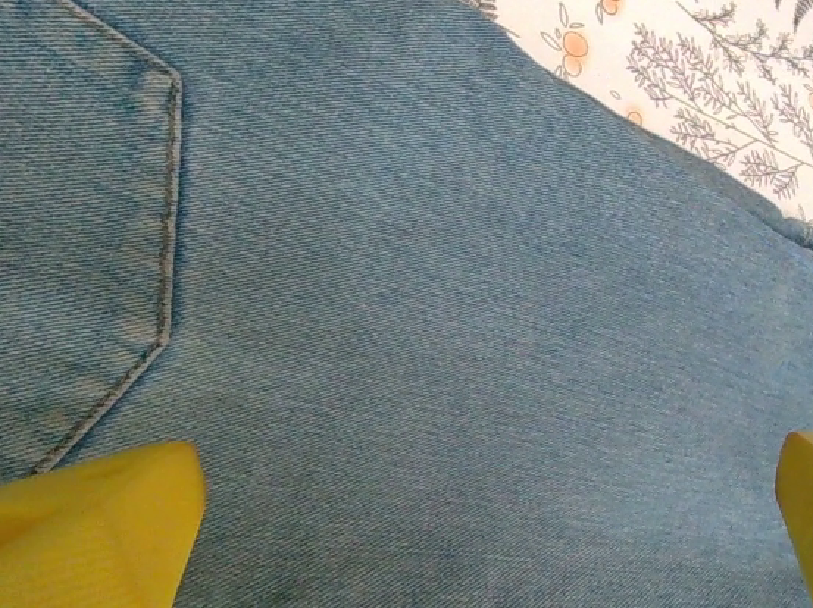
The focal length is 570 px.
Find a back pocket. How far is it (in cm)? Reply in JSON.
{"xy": [74, 241], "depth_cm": 13.6}
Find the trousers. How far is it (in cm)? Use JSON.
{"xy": [441, 270], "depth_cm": 18.3}
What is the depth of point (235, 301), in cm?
15.5
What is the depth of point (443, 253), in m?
0.183
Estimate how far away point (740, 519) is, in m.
0.233
